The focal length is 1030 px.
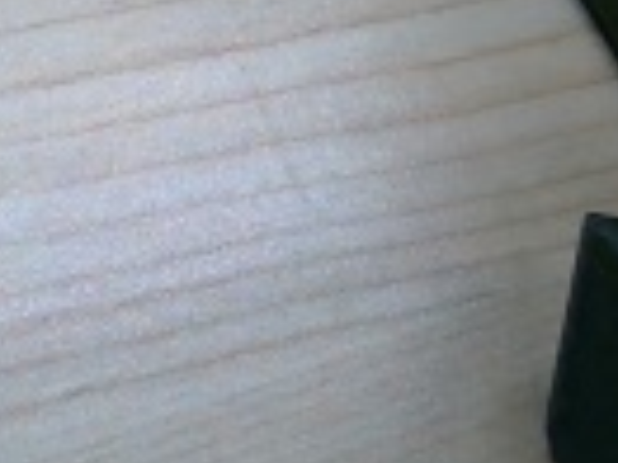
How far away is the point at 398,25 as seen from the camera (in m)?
0.13

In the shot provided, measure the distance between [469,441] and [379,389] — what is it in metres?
0.01

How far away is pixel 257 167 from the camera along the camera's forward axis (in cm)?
11.7

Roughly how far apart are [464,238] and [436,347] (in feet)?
0.04

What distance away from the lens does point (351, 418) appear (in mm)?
105

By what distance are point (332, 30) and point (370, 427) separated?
0.165 ft

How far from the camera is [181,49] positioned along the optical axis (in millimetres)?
124

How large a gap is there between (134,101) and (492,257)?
44 mm

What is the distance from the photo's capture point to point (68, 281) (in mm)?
107

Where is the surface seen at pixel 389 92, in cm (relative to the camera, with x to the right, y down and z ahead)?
(0.9, -1.6, 12.6)

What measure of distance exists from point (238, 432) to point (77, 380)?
0.02 m

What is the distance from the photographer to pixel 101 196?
0.11 m

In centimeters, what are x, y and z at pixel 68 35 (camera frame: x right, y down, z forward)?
(-2.9, -2.4, 12.2)

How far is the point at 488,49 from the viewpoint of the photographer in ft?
0.43

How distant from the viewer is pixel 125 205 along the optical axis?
0.368ft

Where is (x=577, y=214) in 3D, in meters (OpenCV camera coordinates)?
(0.029, -0.002, 0.121)

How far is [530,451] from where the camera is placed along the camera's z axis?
106 mm
